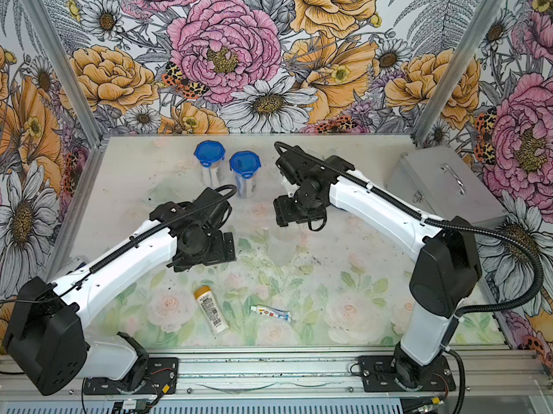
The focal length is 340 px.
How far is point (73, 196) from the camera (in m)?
1.123
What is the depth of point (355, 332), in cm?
82.4
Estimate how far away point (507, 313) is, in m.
0.869
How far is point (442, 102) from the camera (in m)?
1.131
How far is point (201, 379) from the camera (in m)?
0.765
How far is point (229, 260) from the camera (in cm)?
73.2
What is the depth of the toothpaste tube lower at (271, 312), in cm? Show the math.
Actual size ≈ 10.4 cm
Endpoints: (250, 306), (292, 317)
Size in the image = sqrt((292 - 250)^2 + (317 - 306)^2) = 43 px
Depth = focal length * actual size / size in the image = 340 * 10.4 / 43 = 82.2 cm
